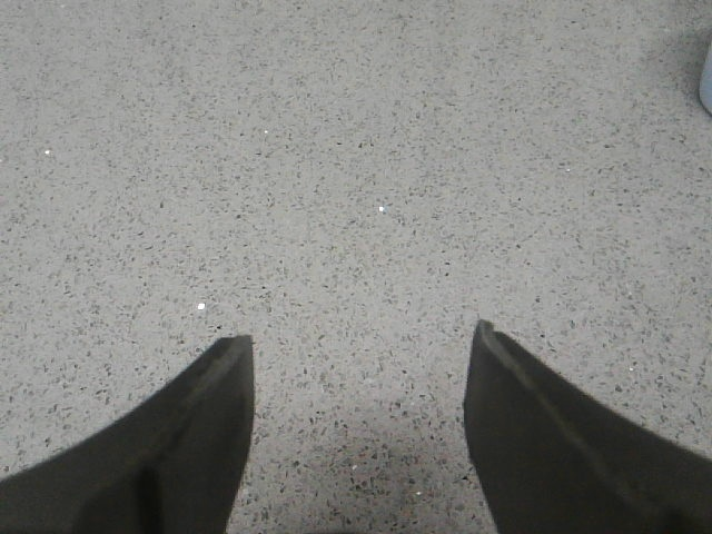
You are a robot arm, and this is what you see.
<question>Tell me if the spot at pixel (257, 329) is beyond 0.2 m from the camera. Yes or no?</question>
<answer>Yes.</answer>
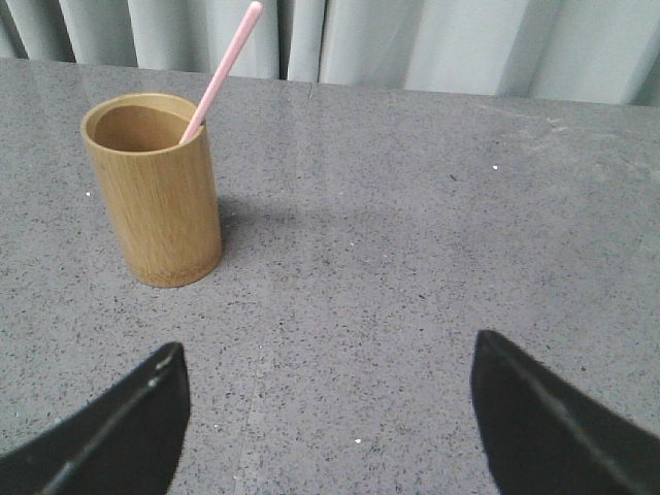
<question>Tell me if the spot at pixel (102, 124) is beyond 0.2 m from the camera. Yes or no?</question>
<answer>Yes.</answer>
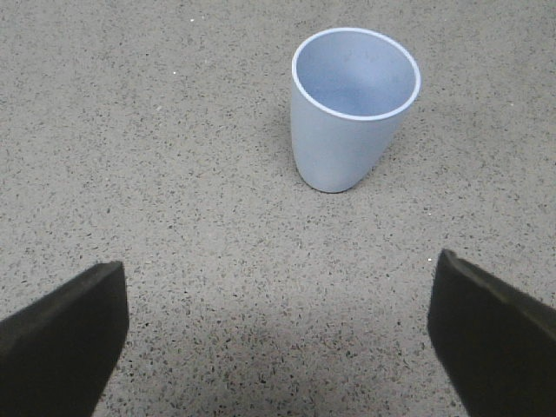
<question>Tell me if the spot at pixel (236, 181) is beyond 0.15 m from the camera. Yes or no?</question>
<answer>Yes.</answer>
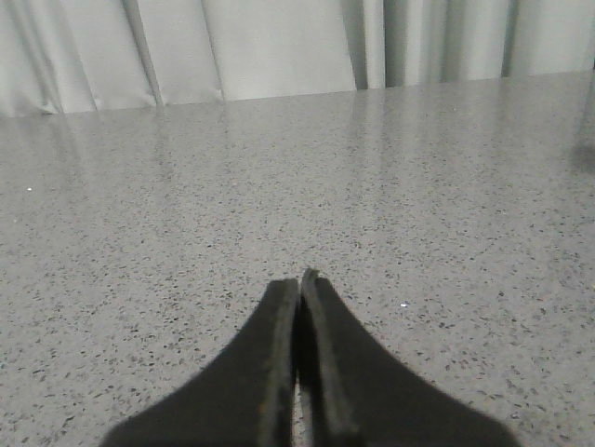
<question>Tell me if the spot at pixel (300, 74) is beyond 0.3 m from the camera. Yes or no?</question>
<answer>Yes.</answer>
